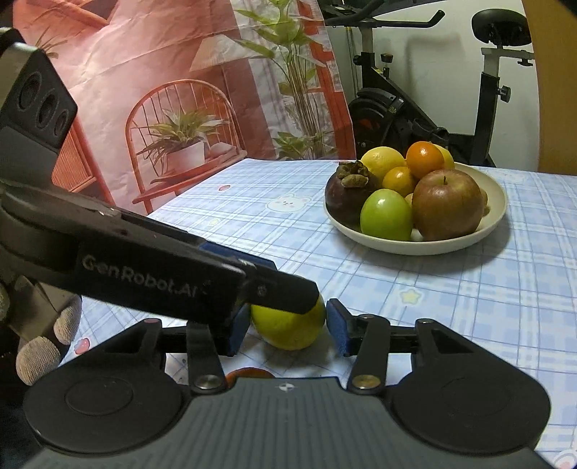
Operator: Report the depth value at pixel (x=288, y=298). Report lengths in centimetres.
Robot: 11.8 cm
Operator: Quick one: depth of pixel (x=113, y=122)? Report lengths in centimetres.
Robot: 70.2 cm
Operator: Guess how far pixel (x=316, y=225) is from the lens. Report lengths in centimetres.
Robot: 28.8 cm
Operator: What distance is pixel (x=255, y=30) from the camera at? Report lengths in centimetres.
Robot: 78.1 cm
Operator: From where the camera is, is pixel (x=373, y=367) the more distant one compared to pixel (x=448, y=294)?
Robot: no
